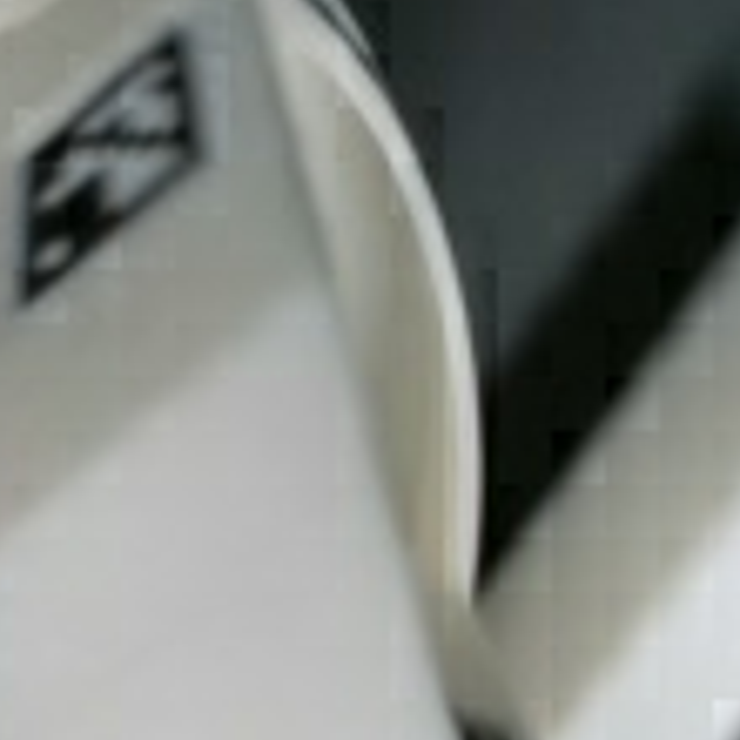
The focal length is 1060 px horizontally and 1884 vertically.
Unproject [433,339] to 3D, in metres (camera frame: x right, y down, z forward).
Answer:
(0.010, -0.003, 0.170)

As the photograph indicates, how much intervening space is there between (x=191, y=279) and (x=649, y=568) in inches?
4.56

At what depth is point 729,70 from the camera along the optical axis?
192 millimetres

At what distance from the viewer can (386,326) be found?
180mm

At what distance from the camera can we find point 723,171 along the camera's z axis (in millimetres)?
196

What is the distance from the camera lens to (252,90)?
0.323 ft

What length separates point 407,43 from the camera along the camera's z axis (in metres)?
0.18

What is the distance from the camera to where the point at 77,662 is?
7.9 centimetres

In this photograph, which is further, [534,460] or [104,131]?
[534,460]

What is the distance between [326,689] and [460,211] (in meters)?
0.11

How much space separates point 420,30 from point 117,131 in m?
0.08

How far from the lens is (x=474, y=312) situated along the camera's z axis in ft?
0.64

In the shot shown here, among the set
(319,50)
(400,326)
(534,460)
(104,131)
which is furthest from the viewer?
(534,460)

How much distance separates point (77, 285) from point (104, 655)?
0.072ft

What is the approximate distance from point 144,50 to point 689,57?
111 mm

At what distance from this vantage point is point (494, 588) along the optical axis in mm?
203

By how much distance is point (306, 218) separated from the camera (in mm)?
84

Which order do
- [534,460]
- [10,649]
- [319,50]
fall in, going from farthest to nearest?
[534,460] > [319,50] > [10,649]

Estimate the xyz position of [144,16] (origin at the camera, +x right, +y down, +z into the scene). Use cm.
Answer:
(-2.5, -2.2, 11.7)

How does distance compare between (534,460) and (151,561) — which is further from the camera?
(534,460)

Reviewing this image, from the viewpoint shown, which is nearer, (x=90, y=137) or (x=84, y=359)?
(x=84, y=359)

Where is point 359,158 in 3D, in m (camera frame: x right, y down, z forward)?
(-0.002, -0.019, 0.173)
